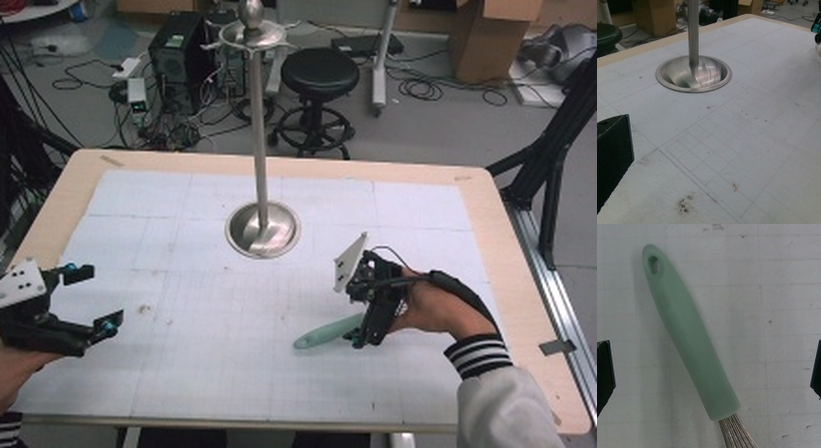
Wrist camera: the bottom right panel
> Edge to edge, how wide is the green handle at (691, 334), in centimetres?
2.3 cm.
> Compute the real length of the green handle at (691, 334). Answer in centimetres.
13.0 cm.
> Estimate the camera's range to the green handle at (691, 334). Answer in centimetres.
13.3 cm.
